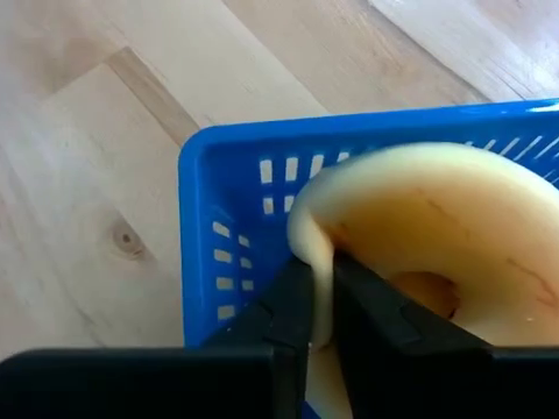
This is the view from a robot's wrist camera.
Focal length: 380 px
In camera coordinates, the surface at column 397, row 153 has a depth of 0.088 m.
The distance from the camera to the surface at column 203, row 23 is 0.163 m.
The distance between the camera and the surface at column 128, row 311 comes out to 0.138 m.
